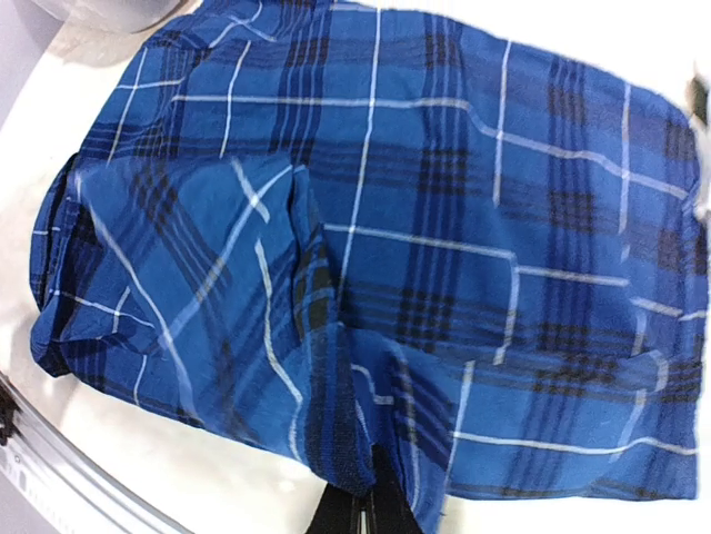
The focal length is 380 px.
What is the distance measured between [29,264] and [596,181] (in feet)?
1.80

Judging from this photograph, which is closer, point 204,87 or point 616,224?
point 616,224

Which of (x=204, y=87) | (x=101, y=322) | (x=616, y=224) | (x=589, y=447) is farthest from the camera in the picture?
(x=204, y=87)

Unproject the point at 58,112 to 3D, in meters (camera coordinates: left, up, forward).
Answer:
(0.371, 0.189, 0.342)

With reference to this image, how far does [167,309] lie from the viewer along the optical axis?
189 millimetres

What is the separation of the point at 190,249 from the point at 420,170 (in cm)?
17.6

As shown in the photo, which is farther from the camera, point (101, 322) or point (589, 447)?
point (101, 322)

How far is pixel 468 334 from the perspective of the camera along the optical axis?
256 millimetres

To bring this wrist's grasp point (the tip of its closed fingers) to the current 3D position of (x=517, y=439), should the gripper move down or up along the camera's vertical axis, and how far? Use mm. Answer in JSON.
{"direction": "down", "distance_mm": 62}

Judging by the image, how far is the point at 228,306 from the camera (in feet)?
0.59

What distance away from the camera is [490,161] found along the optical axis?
274mm

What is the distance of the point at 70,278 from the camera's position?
0.24 meters

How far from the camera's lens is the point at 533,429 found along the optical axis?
0.22 metres

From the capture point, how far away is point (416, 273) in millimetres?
269

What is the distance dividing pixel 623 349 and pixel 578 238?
0.09 meters

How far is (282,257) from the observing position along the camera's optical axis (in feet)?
0.59

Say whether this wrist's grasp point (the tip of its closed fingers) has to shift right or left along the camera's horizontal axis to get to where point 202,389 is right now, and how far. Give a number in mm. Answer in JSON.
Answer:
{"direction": "left", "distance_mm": 81}

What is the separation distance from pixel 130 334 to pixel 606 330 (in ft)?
1.20

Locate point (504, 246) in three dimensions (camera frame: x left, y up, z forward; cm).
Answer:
(-10.5, 1.4, 25.7)

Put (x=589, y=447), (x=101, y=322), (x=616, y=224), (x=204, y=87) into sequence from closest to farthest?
(x=589, y=447) → (x=101, y=322) → (x=616, y=224) → (x=204, y=87)

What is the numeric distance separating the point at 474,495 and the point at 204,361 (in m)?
0.20

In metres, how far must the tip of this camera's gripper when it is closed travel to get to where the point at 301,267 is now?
0.11

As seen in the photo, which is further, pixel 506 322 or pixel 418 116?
pixel 418 116

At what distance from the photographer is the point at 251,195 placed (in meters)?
0.17

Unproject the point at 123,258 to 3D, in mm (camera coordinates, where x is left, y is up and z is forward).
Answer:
(141, 4, 199)

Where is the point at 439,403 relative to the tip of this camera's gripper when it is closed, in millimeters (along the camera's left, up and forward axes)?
(-51, -35, 135)

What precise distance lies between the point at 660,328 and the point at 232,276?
0.33 metres
